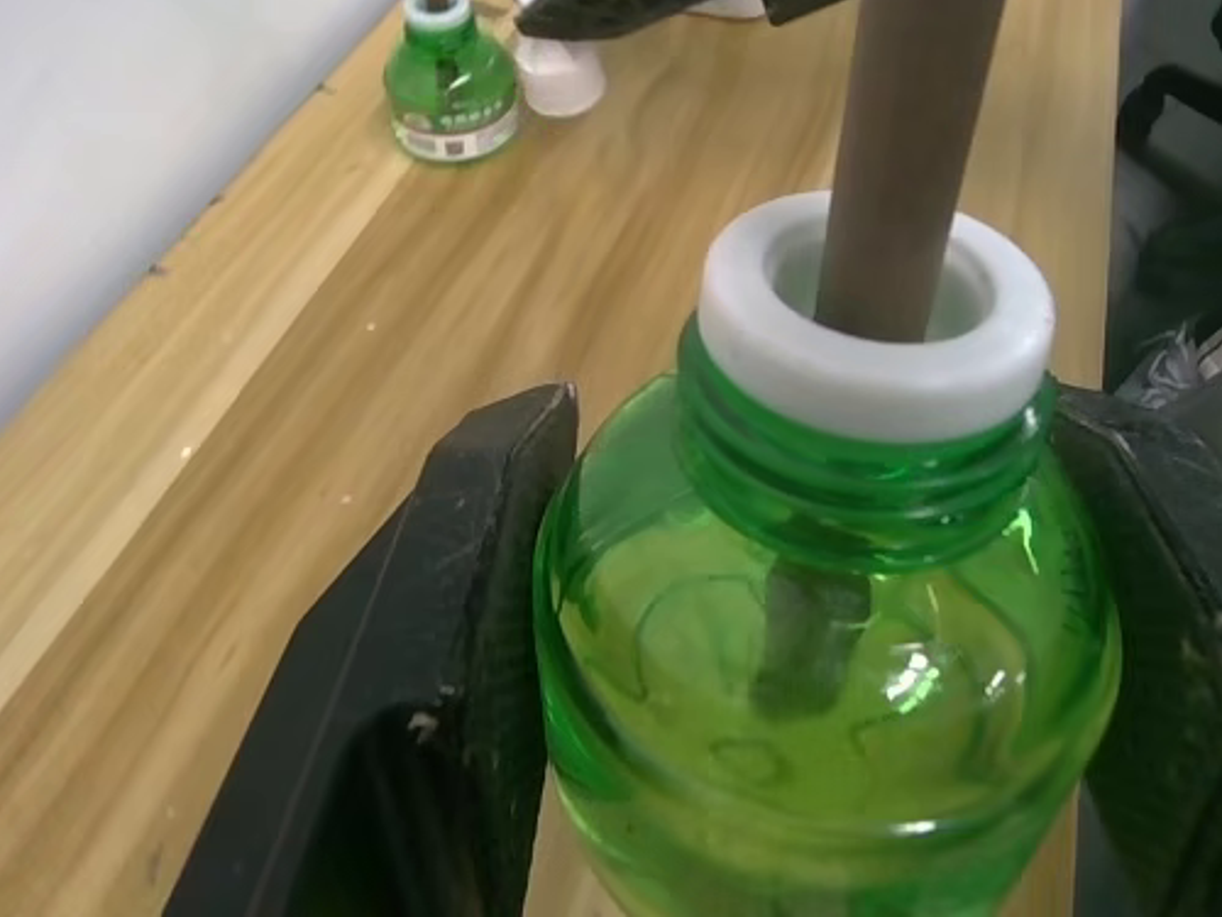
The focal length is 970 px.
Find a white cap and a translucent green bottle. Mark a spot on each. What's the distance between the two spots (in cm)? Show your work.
White cap: pixel (956, 385), depth ≈ 5.8 cm
Translucent green bottle: pixel (450, 79), depth ≈ 31.9 cm
Difference across the image ≈ 13.2 cm
Depth difference = 31.9 − 5.8 = 26.1 cm
Total distance = √(difference across the image² + depth difference²) = √(13.2² + 26.1²) = 29.2 cm
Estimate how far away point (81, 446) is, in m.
0.255
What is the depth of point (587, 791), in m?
0.072
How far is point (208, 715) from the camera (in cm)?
21.3
